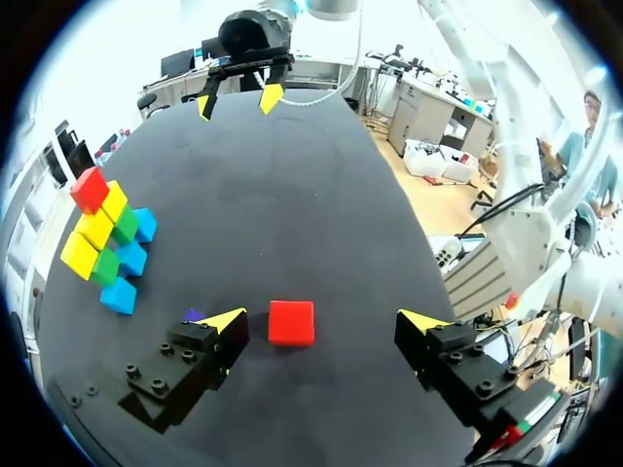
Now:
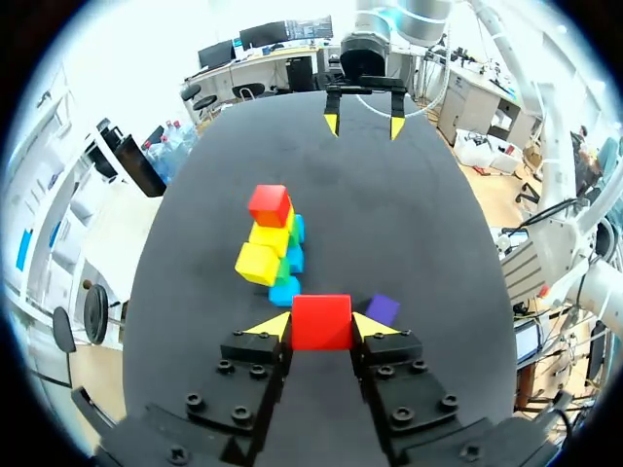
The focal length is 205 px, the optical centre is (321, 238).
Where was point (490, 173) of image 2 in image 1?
[442, 183]
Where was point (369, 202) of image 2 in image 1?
[235, 193]
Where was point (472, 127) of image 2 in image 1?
[423, 137]
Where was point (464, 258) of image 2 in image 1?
[370, 261]
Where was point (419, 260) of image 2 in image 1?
[285, 265]
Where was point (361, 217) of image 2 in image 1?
[219, 210]
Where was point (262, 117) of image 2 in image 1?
[177, 118]
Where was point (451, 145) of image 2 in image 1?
[400, 156]
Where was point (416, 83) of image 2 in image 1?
[368, 97]
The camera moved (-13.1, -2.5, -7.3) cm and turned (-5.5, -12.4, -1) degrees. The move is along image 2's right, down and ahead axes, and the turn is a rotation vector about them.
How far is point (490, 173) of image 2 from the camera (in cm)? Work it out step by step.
Match in image 1: (442, 183)
Lens distortion: too large to triangulate
Depth ≈ 138.4 cm
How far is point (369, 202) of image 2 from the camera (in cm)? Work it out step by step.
Match in image 1: (235, 193)
Lens distortion: too large to triangulate
Depth ≈ 32.2 cm
